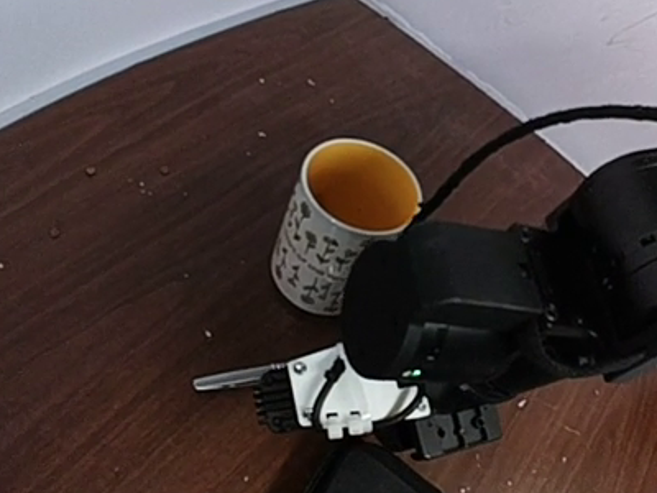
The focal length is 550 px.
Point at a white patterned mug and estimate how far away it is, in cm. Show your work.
Position in the image: (355, 198)
Opposite edges: (279, 288), (388, 150)
Apparent size = √((388 − 279)² + (288 − 150)²) = 176 px
Actual size ≈ 13.7 cm
Depth = focal length × actual size ÷ apparent size = 550 × 13.7 ÷ 176 = 42.8 cm
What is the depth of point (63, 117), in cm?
44.7
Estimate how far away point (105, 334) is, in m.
0.362
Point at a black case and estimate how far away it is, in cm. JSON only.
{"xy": [362, 488], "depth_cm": 35.3}
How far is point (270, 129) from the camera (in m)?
0.541
